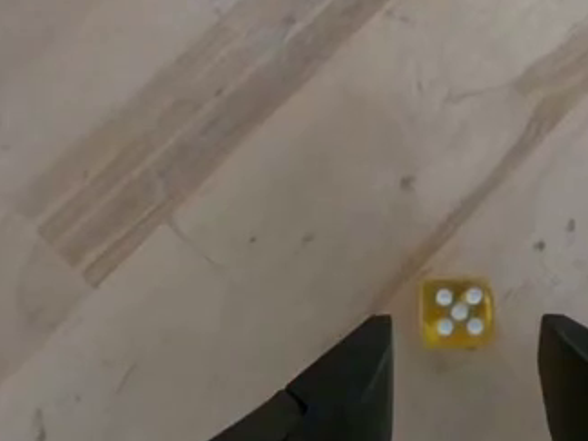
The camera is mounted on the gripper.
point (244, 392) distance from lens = 13.0 cm
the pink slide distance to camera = not in view
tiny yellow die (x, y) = (456, 313)
